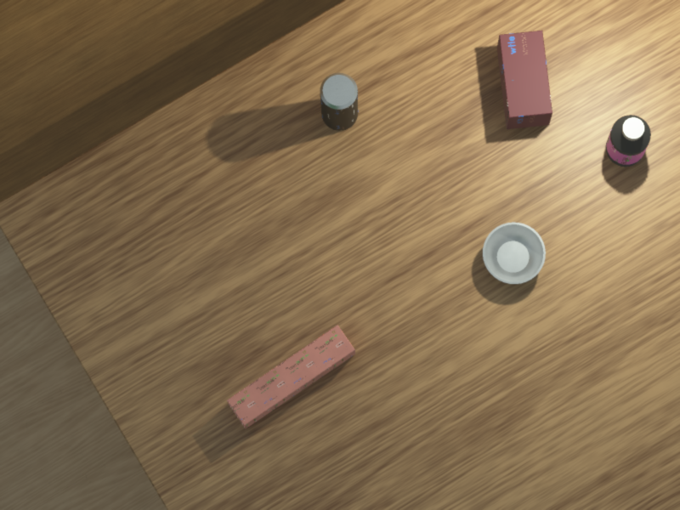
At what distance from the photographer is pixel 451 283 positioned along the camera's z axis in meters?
3.654

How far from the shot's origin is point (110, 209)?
12.075 ft

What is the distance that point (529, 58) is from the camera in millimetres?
3643

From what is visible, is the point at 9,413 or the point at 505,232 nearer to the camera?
the point at 505,232

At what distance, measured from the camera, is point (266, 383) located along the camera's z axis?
359.0 centimetres

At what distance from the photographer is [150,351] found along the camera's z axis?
11.943 feet

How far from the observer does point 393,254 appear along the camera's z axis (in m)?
3.663

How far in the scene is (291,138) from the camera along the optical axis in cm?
369.7

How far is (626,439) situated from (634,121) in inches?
17.69

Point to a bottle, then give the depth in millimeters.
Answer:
(628, 140), 3586 millimeters

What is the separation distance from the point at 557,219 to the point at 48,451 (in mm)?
1276

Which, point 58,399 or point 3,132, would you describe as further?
point 58,399

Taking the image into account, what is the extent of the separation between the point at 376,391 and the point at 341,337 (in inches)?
3.79

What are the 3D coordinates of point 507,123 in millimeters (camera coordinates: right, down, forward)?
(241, -189, 3662)

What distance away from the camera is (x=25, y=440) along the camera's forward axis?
4555mm

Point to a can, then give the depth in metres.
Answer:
(339,101), 3.569 metres

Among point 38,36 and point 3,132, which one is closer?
point 38,36

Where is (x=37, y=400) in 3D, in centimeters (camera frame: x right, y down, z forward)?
(-54.1, 26.1, 456.8)

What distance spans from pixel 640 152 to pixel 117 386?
81.3cm
